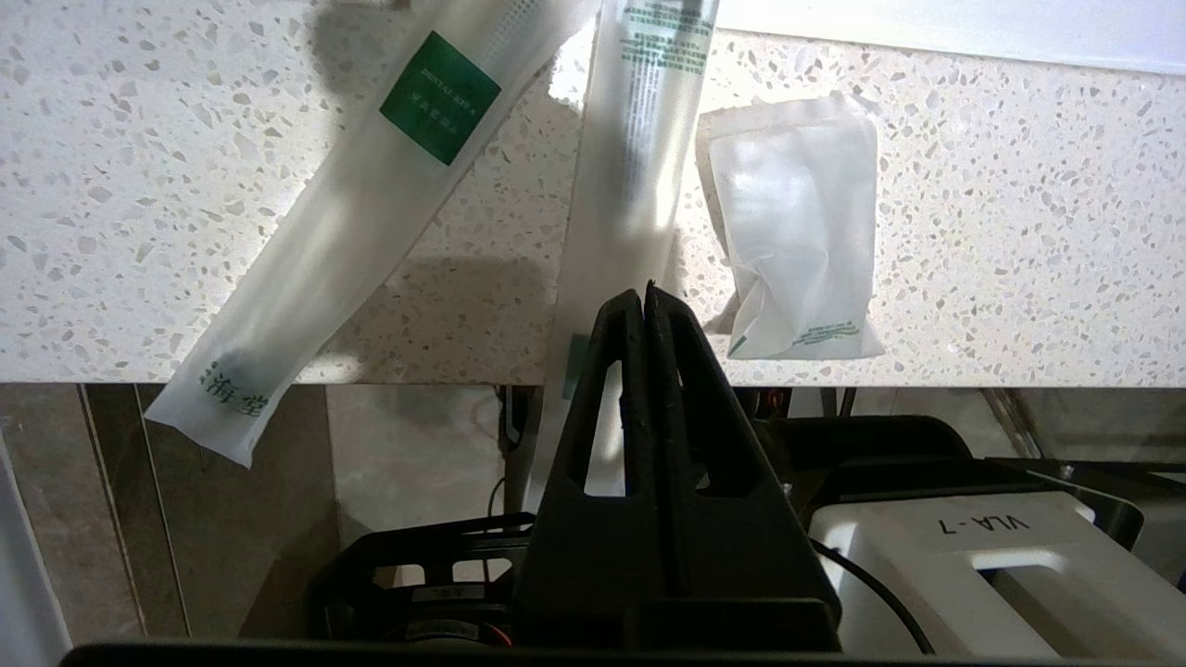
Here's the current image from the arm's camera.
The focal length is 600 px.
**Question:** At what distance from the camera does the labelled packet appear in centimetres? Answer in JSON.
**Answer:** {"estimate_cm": 18.2}

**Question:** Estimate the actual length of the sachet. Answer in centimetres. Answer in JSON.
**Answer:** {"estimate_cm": 8.6}

